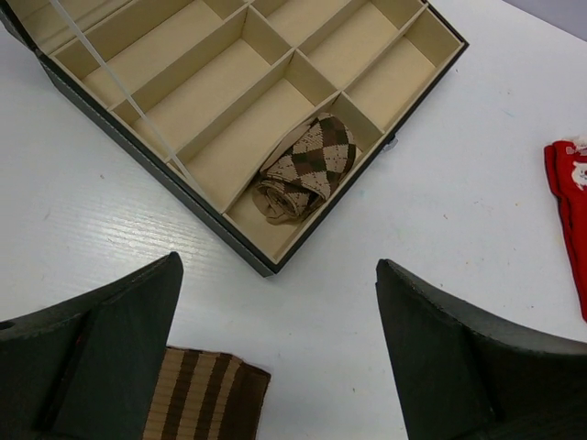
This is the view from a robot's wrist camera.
the wooden box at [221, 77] offset from gripper (L/R): 6.6 cm to the left
the wooden box distance along gripper axis: 24.8 cm
